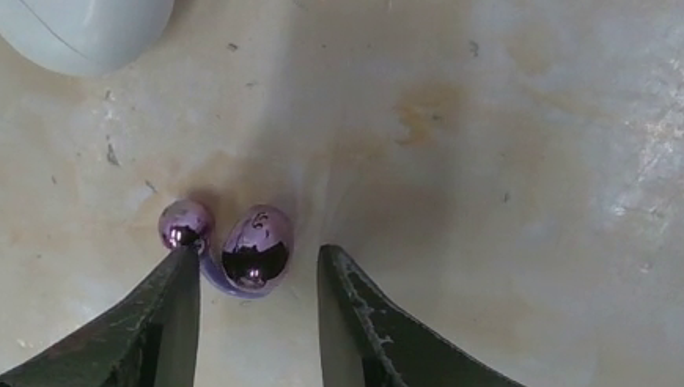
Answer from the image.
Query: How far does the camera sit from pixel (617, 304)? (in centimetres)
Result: The depth is 14.4 centimetres.
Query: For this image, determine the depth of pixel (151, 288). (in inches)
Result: Maybe 4.4 inches.
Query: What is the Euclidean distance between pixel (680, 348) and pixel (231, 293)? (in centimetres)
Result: Around 9.5 centimetres, point to point.
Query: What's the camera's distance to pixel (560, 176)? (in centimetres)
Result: 13.6 centimetres from the camera.
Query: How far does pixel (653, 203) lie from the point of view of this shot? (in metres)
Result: 0.135 metres.
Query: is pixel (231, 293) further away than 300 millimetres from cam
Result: No
